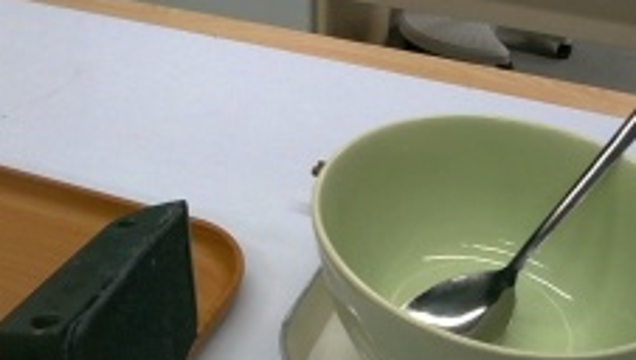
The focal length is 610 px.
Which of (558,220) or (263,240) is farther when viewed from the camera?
(263,240)

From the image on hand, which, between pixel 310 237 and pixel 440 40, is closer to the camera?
pixel 310 237

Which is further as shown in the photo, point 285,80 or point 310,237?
point 285,80

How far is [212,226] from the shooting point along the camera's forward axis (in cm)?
26.2

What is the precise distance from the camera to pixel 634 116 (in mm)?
209

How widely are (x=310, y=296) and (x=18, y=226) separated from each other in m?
0.141

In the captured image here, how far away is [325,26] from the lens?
1.550 metres

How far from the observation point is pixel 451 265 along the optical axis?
9.36 inches

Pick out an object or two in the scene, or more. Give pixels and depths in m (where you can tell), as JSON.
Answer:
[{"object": "silver spoon", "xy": [567, 203], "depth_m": 0.209}, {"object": "pale green bowl", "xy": [488, 268]}]

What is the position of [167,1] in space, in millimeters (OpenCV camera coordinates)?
(-392, -472, 1668)

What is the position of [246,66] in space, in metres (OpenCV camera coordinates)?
(-0.049, -0.080, 0.436)

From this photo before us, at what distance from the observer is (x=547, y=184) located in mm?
230

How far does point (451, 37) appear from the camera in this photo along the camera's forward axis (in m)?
1.867

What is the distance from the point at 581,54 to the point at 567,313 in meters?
2.035

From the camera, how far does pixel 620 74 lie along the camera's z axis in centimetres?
190.3

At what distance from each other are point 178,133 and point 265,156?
0.056 metres

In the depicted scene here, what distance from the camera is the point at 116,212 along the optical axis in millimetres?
281
